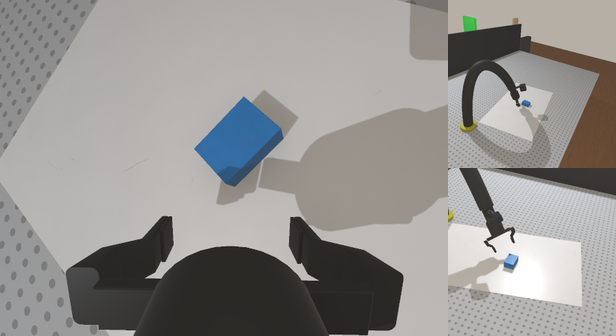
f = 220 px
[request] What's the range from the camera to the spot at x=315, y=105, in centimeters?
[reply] roughly 16.8 centimeters
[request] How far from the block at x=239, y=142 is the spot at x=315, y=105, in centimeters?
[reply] roughly 6.6 centimeters
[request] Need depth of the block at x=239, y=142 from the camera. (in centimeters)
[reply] roughly 15.6 centimeters
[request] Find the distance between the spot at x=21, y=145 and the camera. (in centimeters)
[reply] roughly 27.6 centimeters
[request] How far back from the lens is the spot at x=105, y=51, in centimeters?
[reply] roughly 25.5 centimeters
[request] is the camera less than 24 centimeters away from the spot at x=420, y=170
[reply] yes
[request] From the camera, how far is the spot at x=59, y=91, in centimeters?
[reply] roughly 26.9 centimeters
